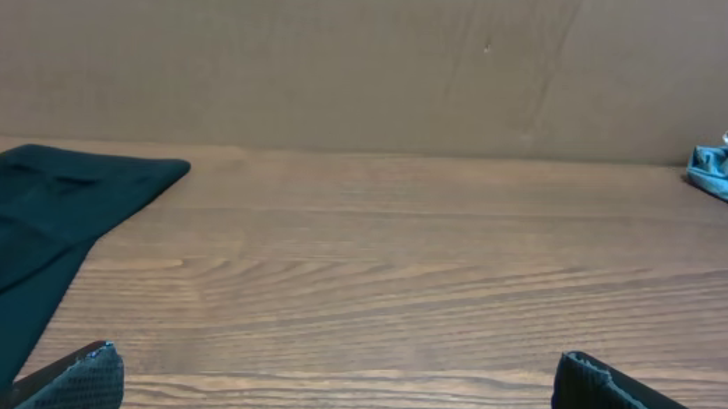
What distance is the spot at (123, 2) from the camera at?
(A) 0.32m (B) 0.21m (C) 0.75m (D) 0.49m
D
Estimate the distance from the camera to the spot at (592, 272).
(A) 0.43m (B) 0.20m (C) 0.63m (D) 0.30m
A
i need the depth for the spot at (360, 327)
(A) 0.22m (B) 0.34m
B
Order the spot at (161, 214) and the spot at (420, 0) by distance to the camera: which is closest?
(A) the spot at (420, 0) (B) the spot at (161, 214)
B
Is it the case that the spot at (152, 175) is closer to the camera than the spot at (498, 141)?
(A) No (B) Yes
B
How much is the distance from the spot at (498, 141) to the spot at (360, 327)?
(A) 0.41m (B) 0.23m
A
